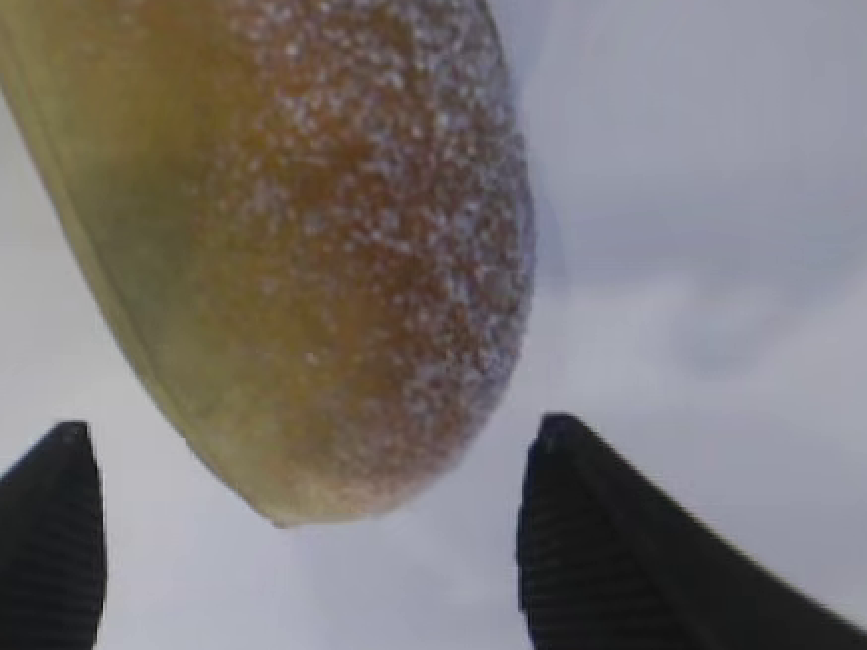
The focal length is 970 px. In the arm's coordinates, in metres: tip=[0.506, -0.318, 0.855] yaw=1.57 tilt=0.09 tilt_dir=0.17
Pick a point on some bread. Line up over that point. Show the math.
Bread: at (274, 181)
Where the gripper would land: (306, 434)
Error right in the image ≈ -0.004 m
Error up in the image ≈ 0.035 m
Image right, in the arm's axes = (cos(yaw), sin(yaw)) = (cos(1.57), sin(1.57)) = (0.001, 1.000)
Image up, in the arm's axes = (-sin(yaw), cos(yaw)) = (-1.000, 0.001)
Move = error right * image right + error up * image up = -0.004 * (0.001, 1.000) + 0.035 * (-1.000, 0.001) = (-0.035, -0.004) m
Goal = tip + move = (0.506, -0.318) + (-0.035, -0.004) = (0.471, -0.322) m
Length of the move = sqrt((-0.035)^2 + (-0.004)^2) = 0.035 m
Lined up before moving (within 0.02 m)? 0.035 >= 0.02, so no
